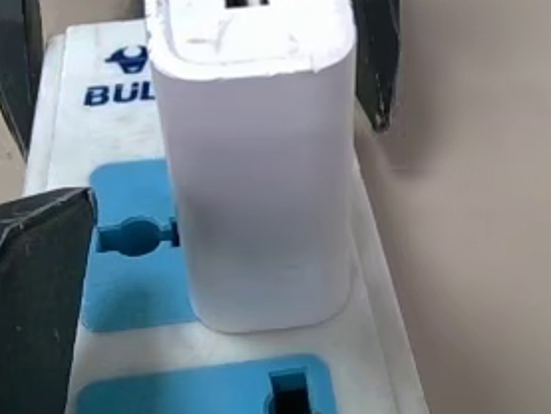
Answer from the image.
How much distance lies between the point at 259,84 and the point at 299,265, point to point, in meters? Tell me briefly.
From the point at 259,84 to the point at 299,265 it is 0.029 m.

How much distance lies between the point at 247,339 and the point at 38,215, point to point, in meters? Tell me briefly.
From the point at 247,339 to the point at 38,215 it is 0.041 m.

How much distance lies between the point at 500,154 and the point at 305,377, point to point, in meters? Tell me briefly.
From the point at 500,154 to the point at 305,377 it is 0.087 m.

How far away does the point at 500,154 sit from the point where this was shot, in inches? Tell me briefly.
The point at 500,154 is at a depth of 6.9 in.

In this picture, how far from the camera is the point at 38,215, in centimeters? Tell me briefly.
From the viewpoint of this photo, the point at 38,215 is 8.5 cm away.

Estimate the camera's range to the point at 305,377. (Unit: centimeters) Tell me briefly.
The point at 305,377 sits 10.9 cm from the camera.

